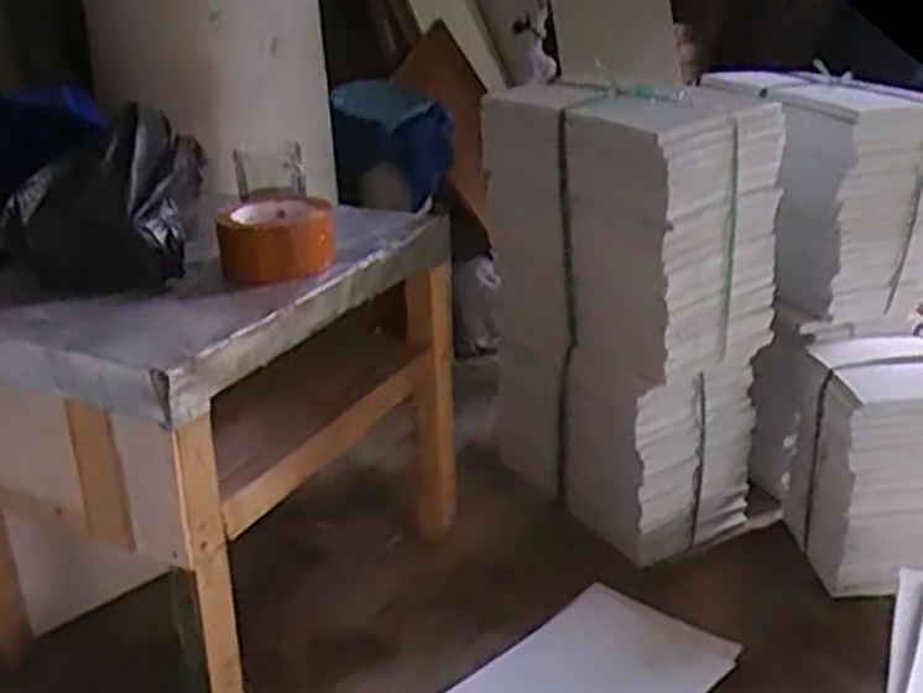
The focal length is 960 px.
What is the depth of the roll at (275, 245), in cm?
87.7
